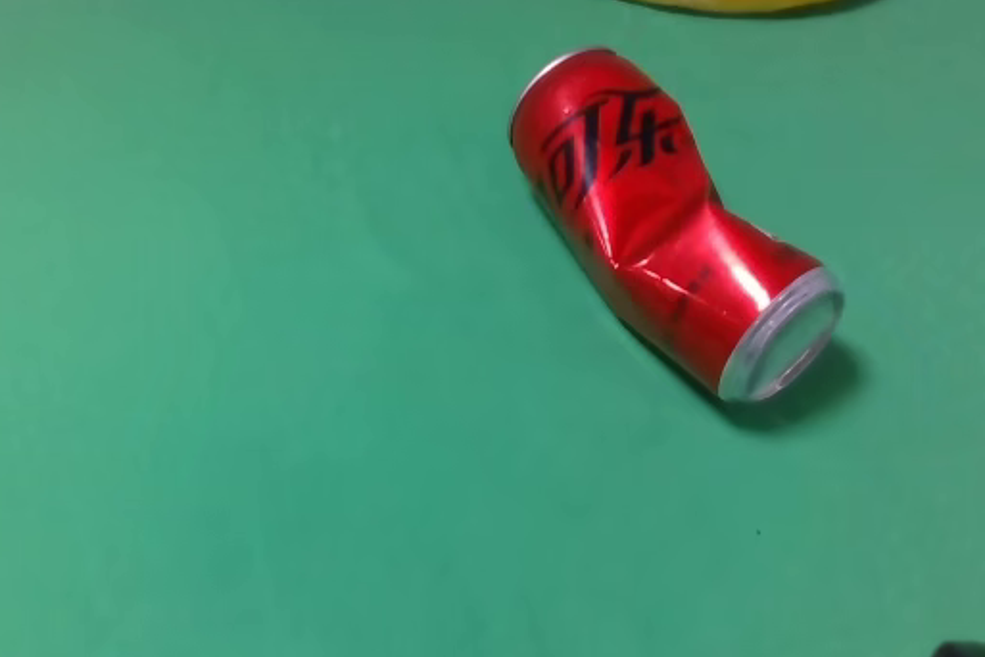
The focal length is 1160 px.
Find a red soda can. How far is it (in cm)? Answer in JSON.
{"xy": [740, 306], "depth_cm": 37.3}
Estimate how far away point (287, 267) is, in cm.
45.4
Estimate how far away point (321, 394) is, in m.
0.421
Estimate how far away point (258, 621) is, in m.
0.374
